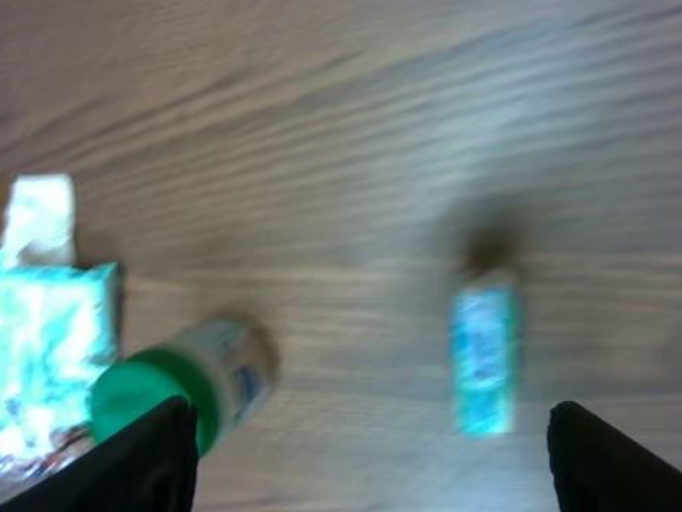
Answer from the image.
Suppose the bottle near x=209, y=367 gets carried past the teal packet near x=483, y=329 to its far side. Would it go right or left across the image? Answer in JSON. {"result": "right"}
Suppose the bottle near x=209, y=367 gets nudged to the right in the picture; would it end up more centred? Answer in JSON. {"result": "yes"}
